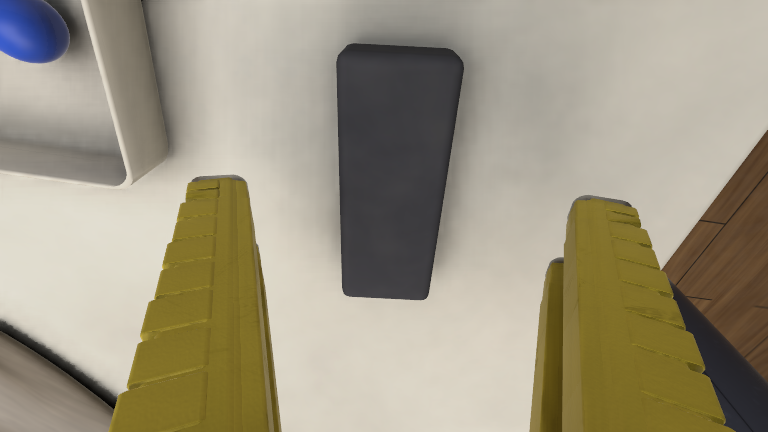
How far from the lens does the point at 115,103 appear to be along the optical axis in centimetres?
13.9

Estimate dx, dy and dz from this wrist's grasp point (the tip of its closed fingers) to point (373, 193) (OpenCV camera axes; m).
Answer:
(-0.014, -0.016, 0.017)

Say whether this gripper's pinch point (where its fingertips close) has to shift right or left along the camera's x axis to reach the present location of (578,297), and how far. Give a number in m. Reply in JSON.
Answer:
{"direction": "right", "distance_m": 0.039}

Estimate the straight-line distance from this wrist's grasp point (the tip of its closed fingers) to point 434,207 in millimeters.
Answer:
27

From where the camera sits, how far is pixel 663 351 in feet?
0.237

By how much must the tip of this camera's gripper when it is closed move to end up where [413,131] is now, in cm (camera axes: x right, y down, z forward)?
(0.3, -4.1, 0.0)

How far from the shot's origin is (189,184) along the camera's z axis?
0.123 meters

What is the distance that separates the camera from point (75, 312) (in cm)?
25.4

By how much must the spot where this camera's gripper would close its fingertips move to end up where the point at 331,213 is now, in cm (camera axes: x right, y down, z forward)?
(-3.9, -0.7, 5.6)

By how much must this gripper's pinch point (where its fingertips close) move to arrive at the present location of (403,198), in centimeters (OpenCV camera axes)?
(0.0, -1.4, 1.8)

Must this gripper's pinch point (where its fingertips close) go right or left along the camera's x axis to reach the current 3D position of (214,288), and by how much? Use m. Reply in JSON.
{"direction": "left", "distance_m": 0.049}

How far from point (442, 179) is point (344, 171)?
4.4cm

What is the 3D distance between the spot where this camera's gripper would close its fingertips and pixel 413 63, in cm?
6.5

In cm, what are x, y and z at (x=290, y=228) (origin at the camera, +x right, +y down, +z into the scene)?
(-5.5, 0.7, 20.9)

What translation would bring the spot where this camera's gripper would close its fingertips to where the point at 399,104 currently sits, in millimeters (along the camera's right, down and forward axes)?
(-3, -50, -5)

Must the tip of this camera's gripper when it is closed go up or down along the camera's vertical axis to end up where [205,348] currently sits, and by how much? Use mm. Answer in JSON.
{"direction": "down", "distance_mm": 20}

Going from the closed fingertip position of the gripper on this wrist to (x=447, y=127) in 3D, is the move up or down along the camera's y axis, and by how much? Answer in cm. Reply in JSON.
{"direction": "up", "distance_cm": 4.2}

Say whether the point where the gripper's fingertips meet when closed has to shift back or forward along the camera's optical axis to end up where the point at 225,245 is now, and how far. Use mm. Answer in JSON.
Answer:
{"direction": "back", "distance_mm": 50}

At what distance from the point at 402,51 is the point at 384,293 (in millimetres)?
123

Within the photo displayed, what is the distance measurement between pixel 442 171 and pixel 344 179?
4.4cm
